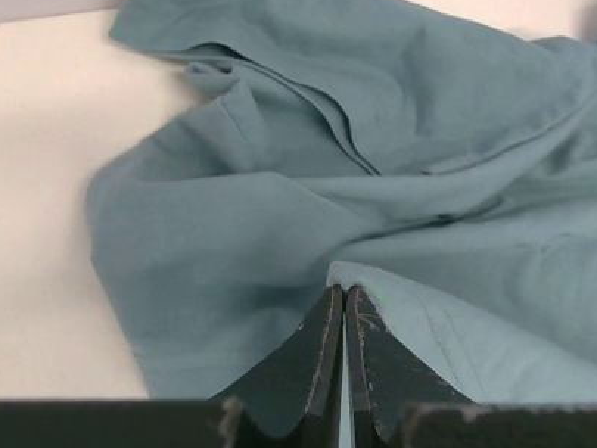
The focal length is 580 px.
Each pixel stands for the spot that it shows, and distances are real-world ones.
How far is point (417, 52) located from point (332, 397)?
20.3 cm

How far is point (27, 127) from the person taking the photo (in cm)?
24.6

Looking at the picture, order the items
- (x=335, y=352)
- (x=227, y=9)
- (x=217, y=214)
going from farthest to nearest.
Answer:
1. (x=227, y=9)
2. (x=217, y=214)
3. (x=335, y=352)

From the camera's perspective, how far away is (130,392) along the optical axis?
23.7 cm

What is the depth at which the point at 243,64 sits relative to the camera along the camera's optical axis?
0.241 meters

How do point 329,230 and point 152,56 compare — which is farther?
point 152,56

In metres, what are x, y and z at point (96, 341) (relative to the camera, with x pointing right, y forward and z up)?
(-0.080, 0.238, -0.047)

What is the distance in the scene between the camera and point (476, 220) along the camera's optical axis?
0.254 meters

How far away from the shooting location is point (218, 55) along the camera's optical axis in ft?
0.802

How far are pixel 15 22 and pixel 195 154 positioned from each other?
0.094 m

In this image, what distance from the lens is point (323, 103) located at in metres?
0.245

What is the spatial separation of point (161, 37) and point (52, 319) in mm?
123

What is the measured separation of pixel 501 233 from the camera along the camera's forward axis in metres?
0.253

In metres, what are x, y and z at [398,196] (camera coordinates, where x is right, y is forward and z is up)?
(0.041, 0.235, 0.011)

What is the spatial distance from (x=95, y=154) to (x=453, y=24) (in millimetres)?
165

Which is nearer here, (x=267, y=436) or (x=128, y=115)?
(x=267, y=436)

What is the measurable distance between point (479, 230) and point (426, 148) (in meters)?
0.044

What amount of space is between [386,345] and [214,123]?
0.154m

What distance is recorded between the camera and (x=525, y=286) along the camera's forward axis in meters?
0.267

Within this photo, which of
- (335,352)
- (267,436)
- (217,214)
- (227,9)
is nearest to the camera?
(267,436)

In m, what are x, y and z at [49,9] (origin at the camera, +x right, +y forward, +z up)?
(-0.102, 0.249, 0.089)

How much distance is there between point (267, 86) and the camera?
24.1 centimetres
